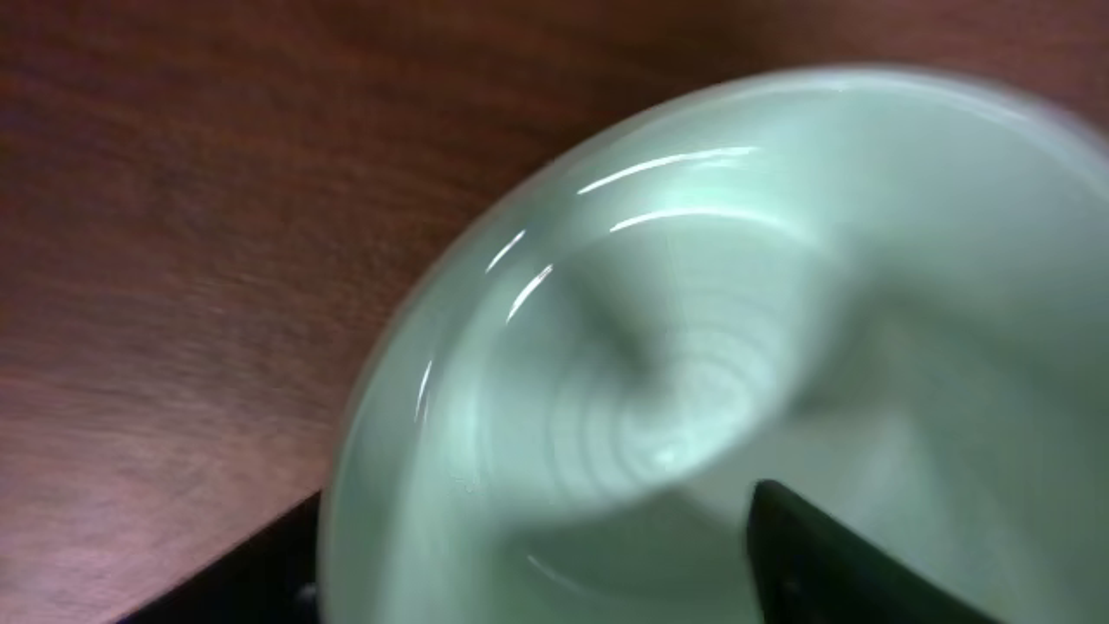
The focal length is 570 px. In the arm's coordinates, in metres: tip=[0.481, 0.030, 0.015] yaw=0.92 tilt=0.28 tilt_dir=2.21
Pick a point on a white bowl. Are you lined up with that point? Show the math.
White bowl: at (780, 293)
Where the gripper would land: (544, 464)
Error right in the image ~ 0.047 m
Error up in the image ~ 0.034 m
Image right, in the arm's axes = (cos(yaw), sin(yaw)) = (cos(0.92), sin(0.92)) = (0.606, 0.796)
Image up, in the arm's axes = (-sin(yaw), cos(yaw)) = (-0.796, 0.606)
Move = error right * image right + error up * image up = 0.047 * (0.606, 0.796) + 0.034 * (-0.796, 0.606) = (0.001, 0.058) m
Target = tip + move = (0.481, 0.030) + (0.001, 0.058) = (0.482, 0.088) m
Distance to move = sqrt(0.001**2 + 0.058**2) = 0.058 m
Lined up (within 0.02 m)? 0.058 >= 0.02, so no
